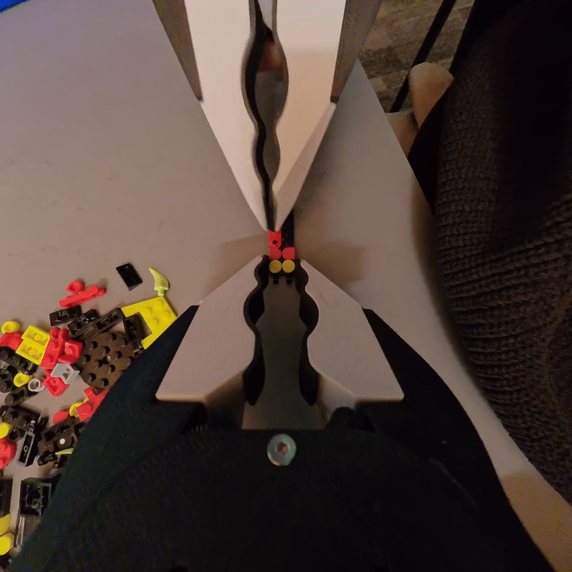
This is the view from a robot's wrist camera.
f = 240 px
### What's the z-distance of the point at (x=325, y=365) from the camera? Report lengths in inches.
3 inches

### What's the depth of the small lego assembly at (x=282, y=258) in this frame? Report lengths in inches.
6 inches

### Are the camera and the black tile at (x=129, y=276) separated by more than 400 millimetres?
no

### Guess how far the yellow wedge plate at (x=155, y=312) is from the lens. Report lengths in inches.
6 inches

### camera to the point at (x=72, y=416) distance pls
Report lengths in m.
0.13 metres

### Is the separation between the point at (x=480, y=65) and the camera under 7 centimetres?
no

